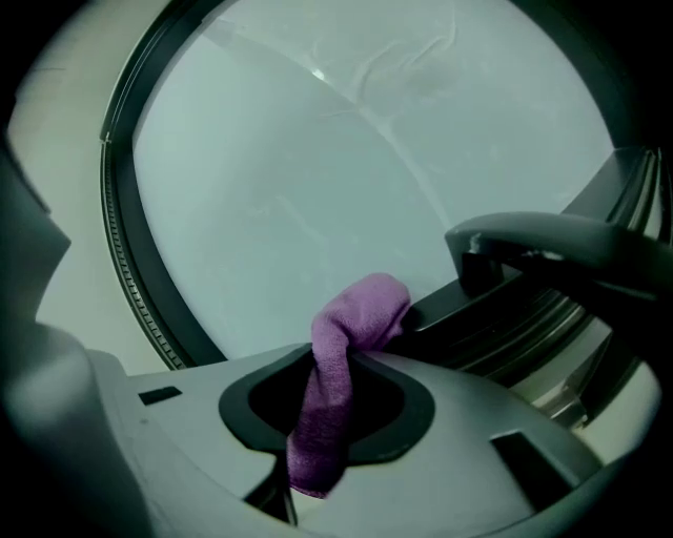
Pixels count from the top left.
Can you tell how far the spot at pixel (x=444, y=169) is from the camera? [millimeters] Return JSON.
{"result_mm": 92}

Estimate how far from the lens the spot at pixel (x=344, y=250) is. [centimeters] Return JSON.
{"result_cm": 13.1}

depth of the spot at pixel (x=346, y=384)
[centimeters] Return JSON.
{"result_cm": 8.8}

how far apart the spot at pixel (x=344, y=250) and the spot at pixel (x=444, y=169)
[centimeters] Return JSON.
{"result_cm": 10.0}

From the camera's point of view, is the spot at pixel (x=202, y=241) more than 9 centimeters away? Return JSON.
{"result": true}

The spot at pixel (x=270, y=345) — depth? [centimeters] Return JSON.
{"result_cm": 20.0}

